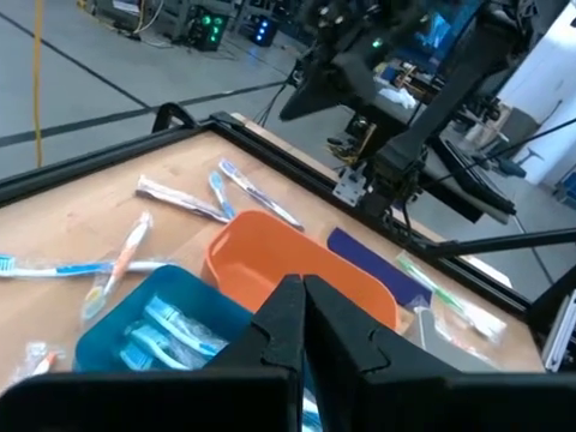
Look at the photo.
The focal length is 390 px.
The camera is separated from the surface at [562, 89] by 5.0m.
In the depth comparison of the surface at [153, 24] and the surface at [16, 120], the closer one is the surface at [16, 120].
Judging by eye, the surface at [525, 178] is 5.6m from the camera.
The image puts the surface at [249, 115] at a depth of 3.8m.
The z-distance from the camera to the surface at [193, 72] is 4.1m.
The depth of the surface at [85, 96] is 2.6m.
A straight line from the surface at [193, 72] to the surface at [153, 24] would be 1.1m long.
